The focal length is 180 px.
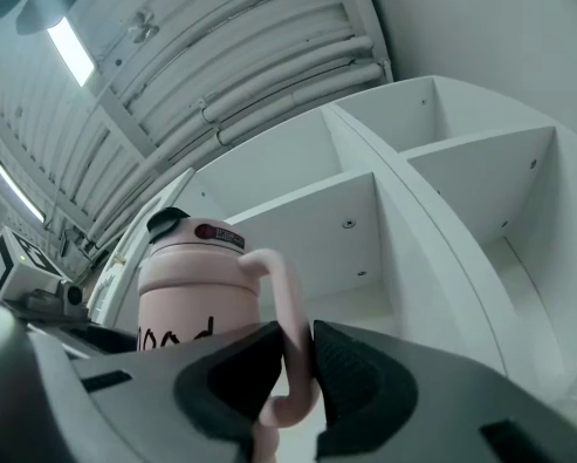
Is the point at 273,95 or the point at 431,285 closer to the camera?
the point at 431,285

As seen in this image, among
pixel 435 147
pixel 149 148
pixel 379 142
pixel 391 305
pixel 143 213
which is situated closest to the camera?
pixel 435 147

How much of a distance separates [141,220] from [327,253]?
0.555m

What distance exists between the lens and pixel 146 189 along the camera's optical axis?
3.941 ft

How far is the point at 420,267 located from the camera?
0.333 ft

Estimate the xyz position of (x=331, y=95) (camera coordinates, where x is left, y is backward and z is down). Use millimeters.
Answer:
(-228, -806, -741)

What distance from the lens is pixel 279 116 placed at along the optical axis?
88.3cm

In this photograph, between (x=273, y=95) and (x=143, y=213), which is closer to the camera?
(x=143, y=213)

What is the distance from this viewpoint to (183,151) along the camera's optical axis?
1316mm

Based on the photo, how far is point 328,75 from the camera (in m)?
0.973

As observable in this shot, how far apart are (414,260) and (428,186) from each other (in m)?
0.054

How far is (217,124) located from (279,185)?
770mm

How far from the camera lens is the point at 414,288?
123mm

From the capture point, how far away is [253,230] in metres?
0.194

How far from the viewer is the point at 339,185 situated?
153 millimetres

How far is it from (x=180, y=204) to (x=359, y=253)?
1.337 feet

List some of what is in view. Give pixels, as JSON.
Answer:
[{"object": "cup", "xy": [187, 293]}]

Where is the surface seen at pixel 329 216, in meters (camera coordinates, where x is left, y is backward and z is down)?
(-0.042, -0.179, -0.016)
